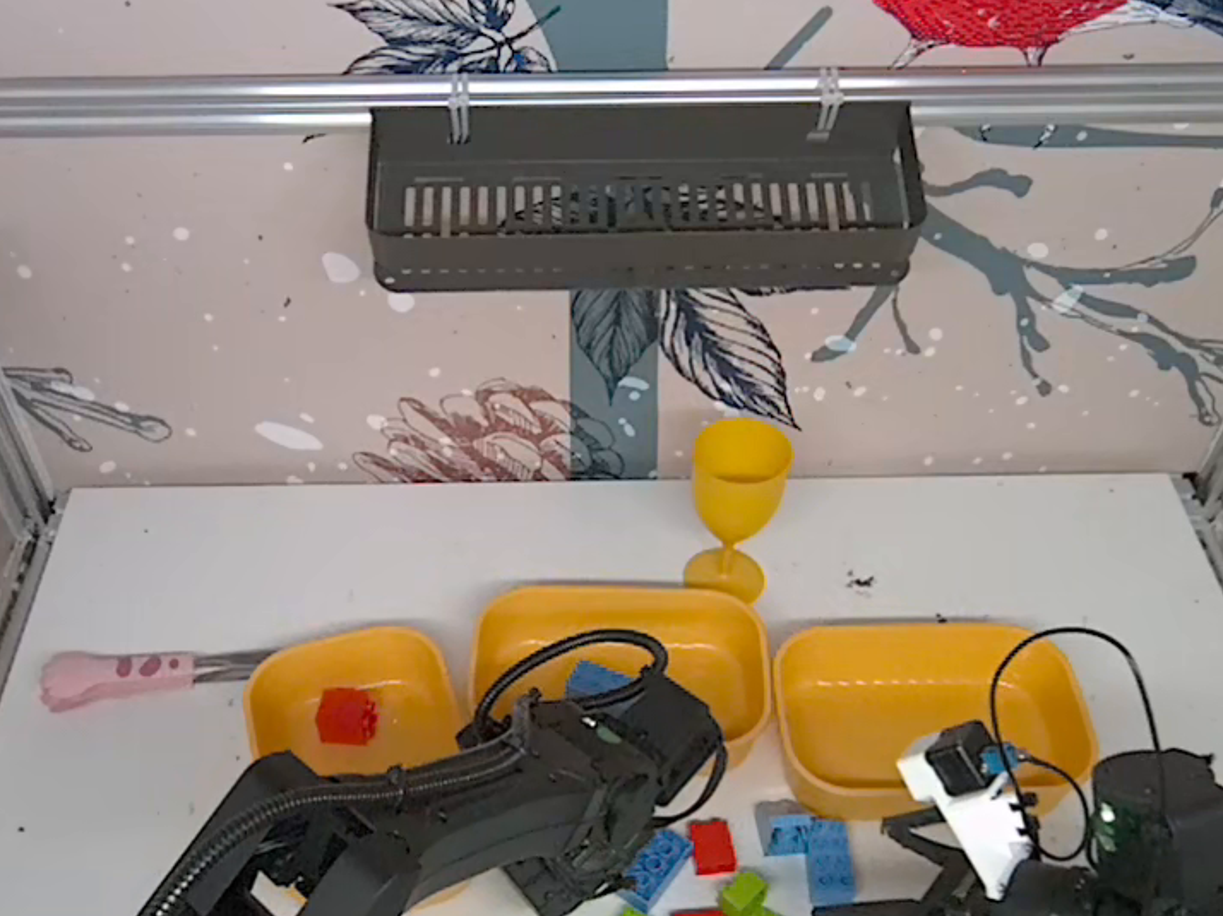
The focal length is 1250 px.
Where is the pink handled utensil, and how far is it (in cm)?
(69, 677), 106.9 cm
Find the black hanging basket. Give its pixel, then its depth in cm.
(602, 196), 110.0 cm
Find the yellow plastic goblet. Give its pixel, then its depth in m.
(739, 466), 1.070 m
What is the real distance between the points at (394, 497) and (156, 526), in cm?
23.8
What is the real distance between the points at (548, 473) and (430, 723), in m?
0.34
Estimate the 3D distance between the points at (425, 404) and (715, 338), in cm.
28.9
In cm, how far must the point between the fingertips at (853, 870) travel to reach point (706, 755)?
11.8
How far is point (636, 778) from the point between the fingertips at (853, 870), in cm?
16.6
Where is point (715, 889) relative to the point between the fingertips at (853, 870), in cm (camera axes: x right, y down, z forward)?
-6.5, 5.3, 17.6
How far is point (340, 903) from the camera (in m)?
0.52
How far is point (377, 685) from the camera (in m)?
1.08
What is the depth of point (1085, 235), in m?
1.09
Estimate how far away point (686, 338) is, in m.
1.18
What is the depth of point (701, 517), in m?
1.10
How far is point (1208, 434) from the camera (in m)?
1.24
